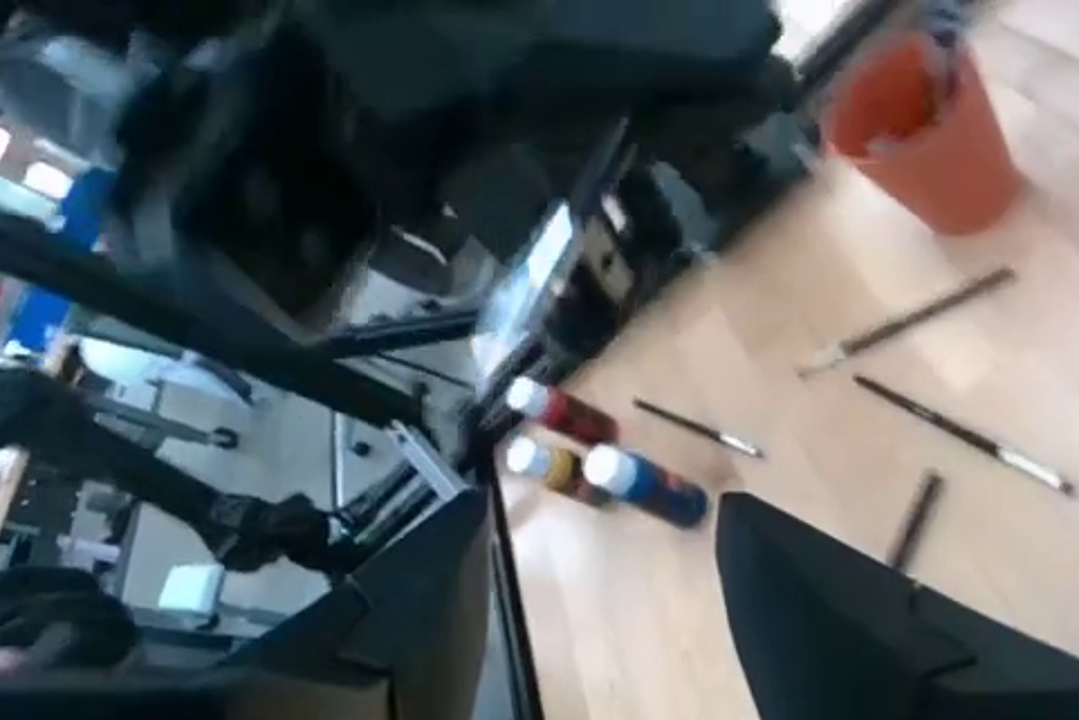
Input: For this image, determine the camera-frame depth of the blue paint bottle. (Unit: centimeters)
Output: 47.3
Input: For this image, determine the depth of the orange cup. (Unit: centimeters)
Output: 39.6
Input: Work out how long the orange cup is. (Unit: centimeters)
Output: 12.2
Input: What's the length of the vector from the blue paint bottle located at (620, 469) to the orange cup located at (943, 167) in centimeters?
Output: 25.4
